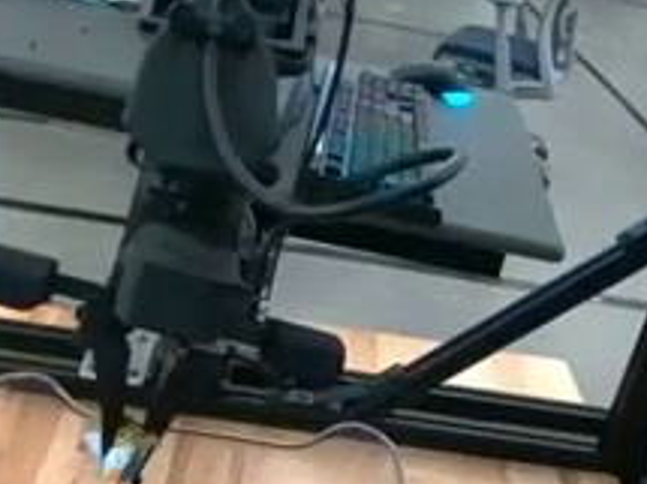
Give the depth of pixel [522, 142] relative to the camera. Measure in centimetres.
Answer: 133.2
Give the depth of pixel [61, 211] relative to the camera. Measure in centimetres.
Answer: 299.7
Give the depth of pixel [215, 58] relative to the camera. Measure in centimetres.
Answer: 41.9
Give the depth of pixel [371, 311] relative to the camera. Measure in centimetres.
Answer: 257.2
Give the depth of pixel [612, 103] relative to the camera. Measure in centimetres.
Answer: 488.2
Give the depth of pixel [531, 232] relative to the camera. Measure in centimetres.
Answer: 105.8
